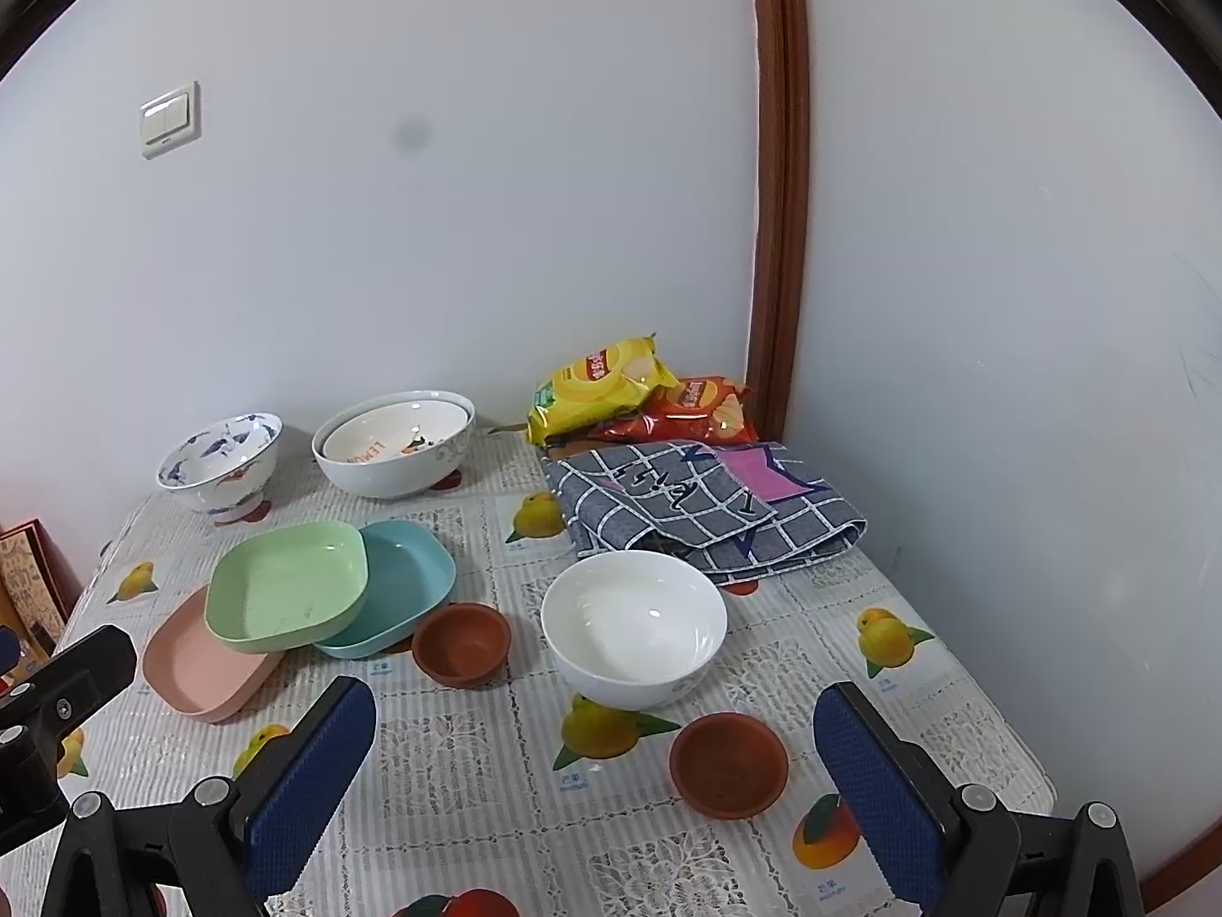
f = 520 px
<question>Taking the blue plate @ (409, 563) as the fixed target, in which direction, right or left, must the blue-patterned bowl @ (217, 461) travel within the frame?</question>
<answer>Right</answer>
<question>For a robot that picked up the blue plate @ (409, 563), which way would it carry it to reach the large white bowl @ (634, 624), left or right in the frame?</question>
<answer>Right</answer>
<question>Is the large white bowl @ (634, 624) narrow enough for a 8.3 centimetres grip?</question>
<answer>No</answer>
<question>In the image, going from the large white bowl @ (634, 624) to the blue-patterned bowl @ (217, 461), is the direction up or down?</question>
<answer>Up</answer>
